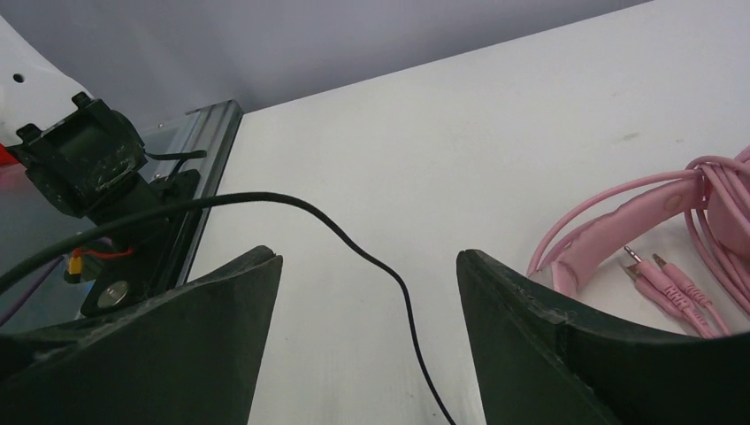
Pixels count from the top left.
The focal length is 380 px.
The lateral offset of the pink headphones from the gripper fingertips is 20.2 cm to the right.
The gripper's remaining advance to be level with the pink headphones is 7.2 cm.
